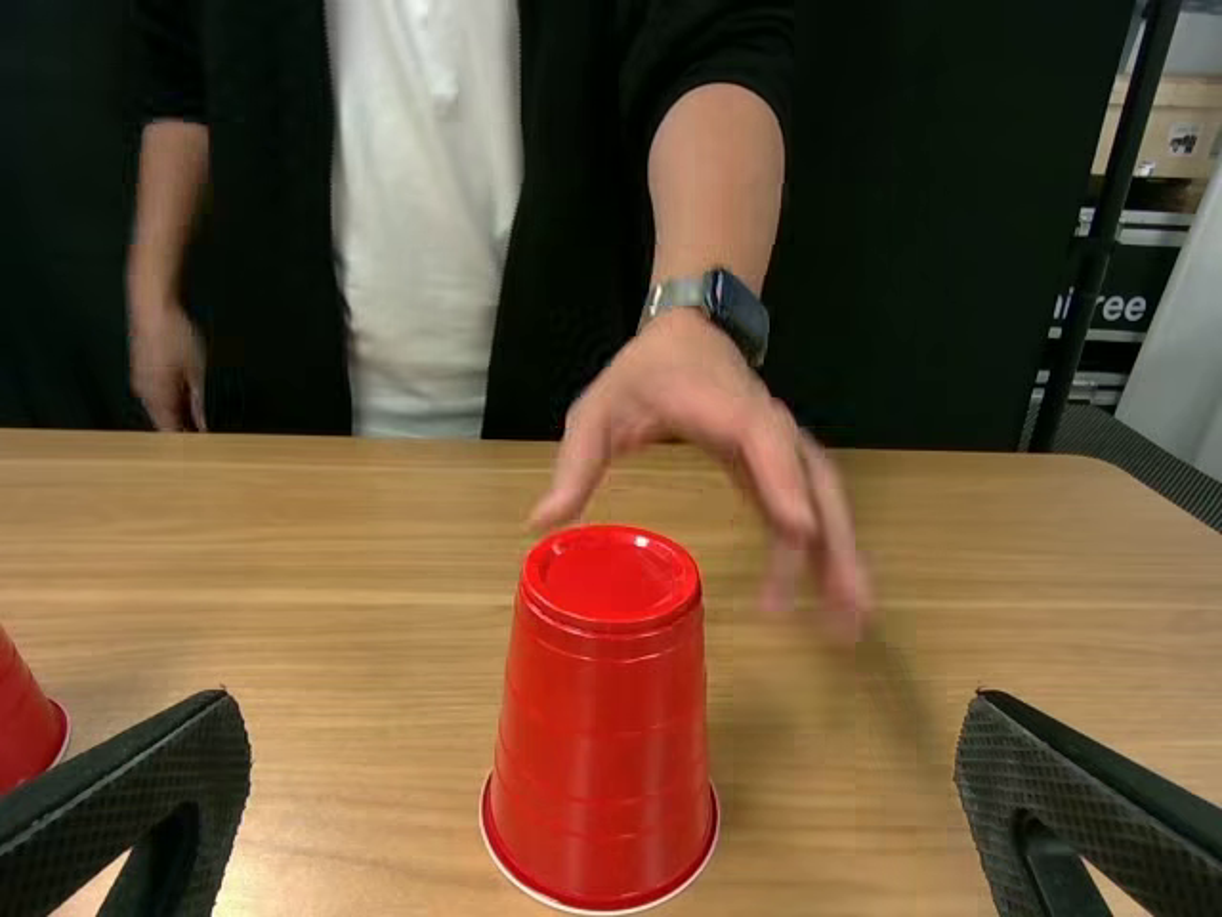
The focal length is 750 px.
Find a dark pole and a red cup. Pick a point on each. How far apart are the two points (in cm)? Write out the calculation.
Dark pole: pixel (1062, 367), depth ≈ 105.8 cm
Red cup: pixel (600, 803), depth ≈ 25.2 cm
Offset in the image plane ≈ 71.3 cm
Depth offset = 105.8 - 25.2 = 80.6 cm
Distance = √(offset in the image plane² + depth offset²) = √(71.3² + 80.6²) = 107.6 cm
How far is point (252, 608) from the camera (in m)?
0.417
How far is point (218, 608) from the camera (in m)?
0.416
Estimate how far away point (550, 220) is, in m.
0.638
